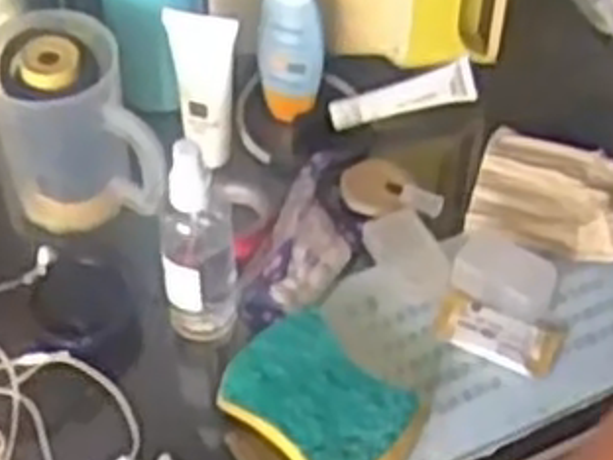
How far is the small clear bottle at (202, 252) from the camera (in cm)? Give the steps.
Edges: (184, 137), (205, 342)
Physical size ≈ 11.4 cm
Size in the image = √((205 - 184)² + (342 - 137)²) = 206 px
Focal length ≈ 1280 px
Distance from the camera = focal length · physical size / size in the image = 1280 · 11.4 / 206 = 70.8 cm
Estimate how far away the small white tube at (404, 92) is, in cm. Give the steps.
Edges: (331, 126), (475, 77)
Physical size ≈ 10.2 cm
Size in the image = √((475 - 331)² + (126 - 77)²) = 152 px
Distance from the camera = focal length · physical size / size in the image = 1280 · 10.2 / 152 = 85.9 cm
